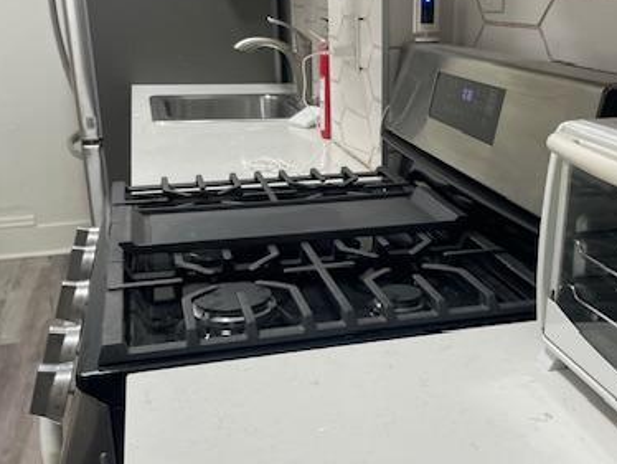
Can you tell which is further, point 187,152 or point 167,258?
point 187,152

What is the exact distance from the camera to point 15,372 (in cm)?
244

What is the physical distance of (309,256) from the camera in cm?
105

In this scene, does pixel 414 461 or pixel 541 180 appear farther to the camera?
pixel 541 180

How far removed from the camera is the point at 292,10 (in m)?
2.92

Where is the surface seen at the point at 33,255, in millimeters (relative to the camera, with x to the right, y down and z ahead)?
(-1253, 109, 3558)

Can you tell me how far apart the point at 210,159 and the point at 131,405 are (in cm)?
116

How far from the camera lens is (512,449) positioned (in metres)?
0.62

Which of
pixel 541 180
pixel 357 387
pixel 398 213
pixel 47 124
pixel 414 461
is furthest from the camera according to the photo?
pixel 47 124

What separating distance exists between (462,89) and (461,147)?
3.7 inches

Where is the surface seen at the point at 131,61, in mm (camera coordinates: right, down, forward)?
(-657, -631, 2903)

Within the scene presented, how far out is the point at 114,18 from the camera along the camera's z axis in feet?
9.39

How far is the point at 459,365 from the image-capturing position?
0.76 metres

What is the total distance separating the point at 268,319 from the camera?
0.89 metres

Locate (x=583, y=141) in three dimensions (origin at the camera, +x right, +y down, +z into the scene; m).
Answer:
(0.24, -0.08, 0.65)

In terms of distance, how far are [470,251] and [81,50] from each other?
2.01m

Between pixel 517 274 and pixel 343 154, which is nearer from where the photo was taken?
pixel 517 274

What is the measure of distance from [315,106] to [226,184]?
106 cm

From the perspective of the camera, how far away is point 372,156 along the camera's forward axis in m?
1.70

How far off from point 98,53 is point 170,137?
97cm

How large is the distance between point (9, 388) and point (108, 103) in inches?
44.1

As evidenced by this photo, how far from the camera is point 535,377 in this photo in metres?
0.74

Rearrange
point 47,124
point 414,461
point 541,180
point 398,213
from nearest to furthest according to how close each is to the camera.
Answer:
1. point 414,461
2. point 541,180
3. point 398,213
4. point 47,124
